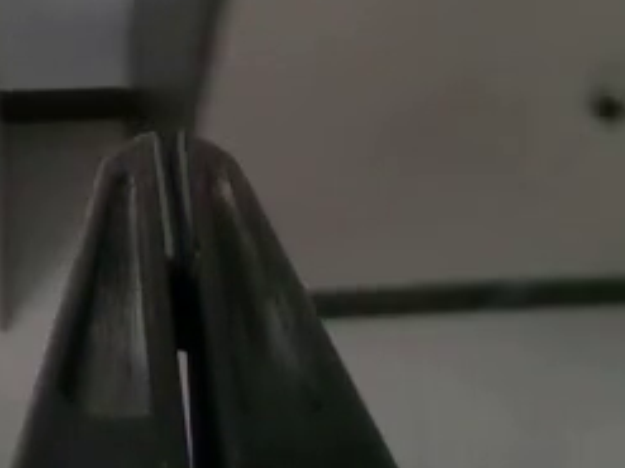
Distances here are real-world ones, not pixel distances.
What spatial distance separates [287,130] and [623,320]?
0.814m

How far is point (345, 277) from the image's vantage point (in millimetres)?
939

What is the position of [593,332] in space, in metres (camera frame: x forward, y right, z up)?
(1.213, 0.353, -0.128)

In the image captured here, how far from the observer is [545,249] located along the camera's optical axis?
0.940 meters

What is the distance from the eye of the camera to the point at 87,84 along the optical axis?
104.8cm

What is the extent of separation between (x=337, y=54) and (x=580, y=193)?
37.8cm

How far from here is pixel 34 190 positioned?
105.3cm

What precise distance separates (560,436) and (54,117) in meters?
0.775

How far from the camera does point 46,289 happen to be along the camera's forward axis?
3.344ft

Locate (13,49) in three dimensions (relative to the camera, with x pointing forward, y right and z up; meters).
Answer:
(0.947, -0.359, 0.225)

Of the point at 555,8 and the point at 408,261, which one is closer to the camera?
the point at 555,8

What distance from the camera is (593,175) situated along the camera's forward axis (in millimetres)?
740

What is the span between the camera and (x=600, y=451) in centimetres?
116.4

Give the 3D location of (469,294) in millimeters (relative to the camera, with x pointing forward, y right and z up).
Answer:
(1138, 188, -76)

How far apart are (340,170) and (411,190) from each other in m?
0.090

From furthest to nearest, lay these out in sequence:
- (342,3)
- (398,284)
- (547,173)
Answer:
(398,284), (547,173), (342,3)

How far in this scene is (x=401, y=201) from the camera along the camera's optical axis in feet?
2.386

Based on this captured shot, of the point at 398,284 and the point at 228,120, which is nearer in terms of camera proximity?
the point at 228,120

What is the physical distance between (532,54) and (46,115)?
0.746 m

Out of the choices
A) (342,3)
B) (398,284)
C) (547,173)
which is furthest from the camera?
(398,284)

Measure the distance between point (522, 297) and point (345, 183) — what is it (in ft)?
1.808

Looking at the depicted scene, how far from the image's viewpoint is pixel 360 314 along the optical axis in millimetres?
1132

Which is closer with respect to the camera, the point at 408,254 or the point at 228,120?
the point at 228,120
